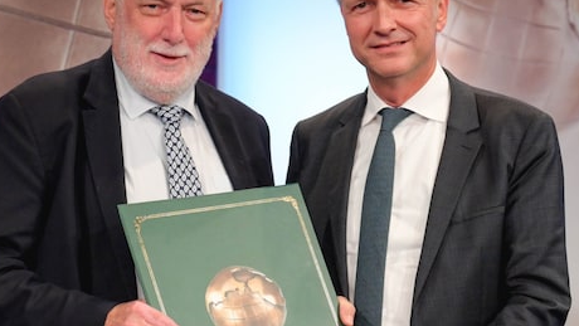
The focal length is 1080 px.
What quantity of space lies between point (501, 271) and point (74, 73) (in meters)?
1.03

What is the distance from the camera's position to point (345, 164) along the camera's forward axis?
2.39m

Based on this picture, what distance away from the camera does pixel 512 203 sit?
7.32ft

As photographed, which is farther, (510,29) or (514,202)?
(510,29)

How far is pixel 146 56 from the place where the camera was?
2.37 meters

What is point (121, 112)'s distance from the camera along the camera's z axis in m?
2.41

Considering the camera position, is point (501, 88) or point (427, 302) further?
point (501, 88)

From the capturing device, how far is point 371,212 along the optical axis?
2.25 m

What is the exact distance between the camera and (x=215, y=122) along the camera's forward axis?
8.34 feet

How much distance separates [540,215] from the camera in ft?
7.27

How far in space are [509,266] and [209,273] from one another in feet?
2.01

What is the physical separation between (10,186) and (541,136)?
1.11 meters

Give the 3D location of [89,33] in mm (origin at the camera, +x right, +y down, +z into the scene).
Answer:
(-738, -479, 4004)

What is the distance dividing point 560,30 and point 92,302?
2.49 meters

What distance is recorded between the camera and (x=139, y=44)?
7.79 ft

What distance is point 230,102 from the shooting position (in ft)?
8.67

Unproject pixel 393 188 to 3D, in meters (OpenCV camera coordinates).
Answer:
(0.22, 0.05, 2.28)

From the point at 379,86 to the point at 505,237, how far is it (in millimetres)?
436

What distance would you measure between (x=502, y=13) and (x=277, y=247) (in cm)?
216

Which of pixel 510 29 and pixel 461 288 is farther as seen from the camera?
pixel 510 29

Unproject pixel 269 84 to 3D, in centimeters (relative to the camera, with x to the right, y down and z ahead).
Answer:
(-7, -29, 401)
